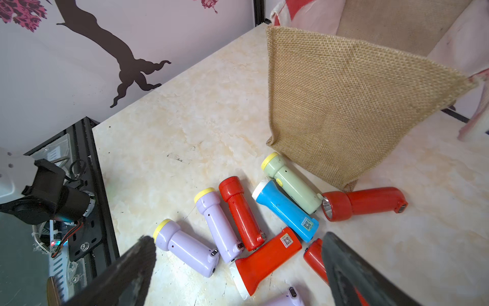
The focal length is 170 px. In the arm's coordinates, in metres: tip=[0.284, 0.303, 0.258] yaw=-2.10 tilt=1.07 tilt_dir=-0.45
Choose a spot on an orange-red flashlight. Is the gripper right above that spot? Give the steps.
Orange-red flashlight: pixel (264, 254)
Where the gripper would land: (259, 263)
Error right in the image ≈ 0.009 m
Error up in the image ≈ 0.010 m
Image right, in the arm's axes = (cos(yaw), sin(yaw)) = (cos(-2.10), sin(-2.10)) = (-0.505, -0.863)
Image up, in the arm's axes = (-sin(yaw), cos(yaw)) = (0.863, -0.505)
Move = error right · image right + error up · image up = 0.009 · (-0.505, -0.863) + 0.010 · (0.863, -0.505) = (0.004, -0.013) m
Goal = tip + move = (0.284, 0.303) + (0.004, -0.013) = (0.288, 0.290) m
Distance to move = √(0.004² + (-0.013)²) = 0.014 m
Lined up (within 0.02 m)? 0.014 < 0.02, so yes
